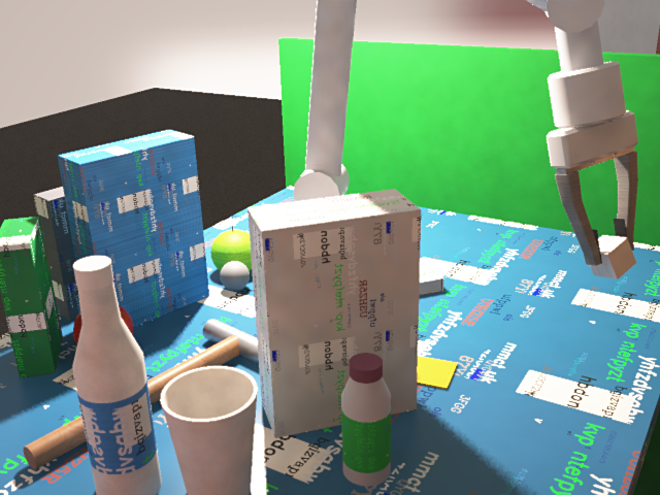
farthest of the bottle @ (112, 389) and the cube @ (614, 257) = the cube
d_depth(the box @ (28, 295), the cup @ (217, 440)) = 21 centimetres
real distance the cube @ (614, 257) to the box @ (28, 295) = 66 centimetres
which nearer the point at (302, 429) or the point at (431, 241) = the point at (302, 429)
depth to the point at (219, 246) = 108 centimetres
the point at (325, 264) distance from lens = 69 centimetres
the point at (226, 385) depth = 68 centimetres
the point at (353, 430) z-depth = 66 centimetres
